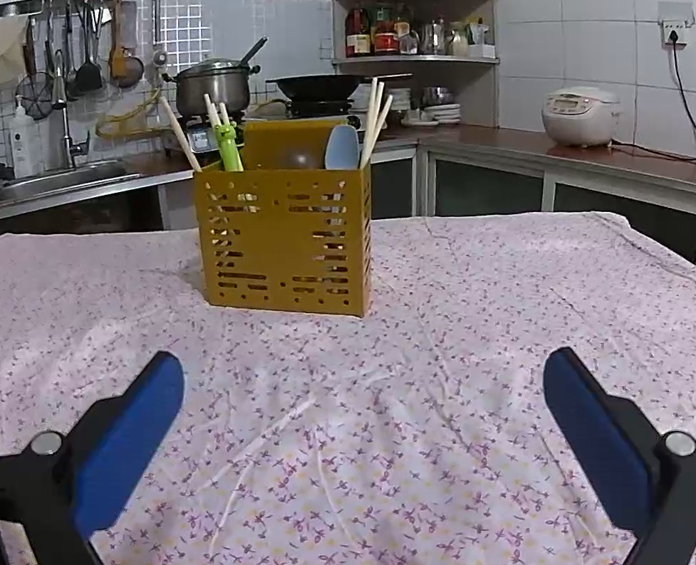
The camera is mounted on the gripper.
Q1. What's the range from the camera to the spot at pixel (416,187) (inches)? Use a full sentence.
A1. The distance from the camera to the spot at pixel (416,187) is 61.8 inches.

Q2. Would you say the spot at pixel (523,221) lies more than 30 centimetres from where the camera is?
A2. Yes.

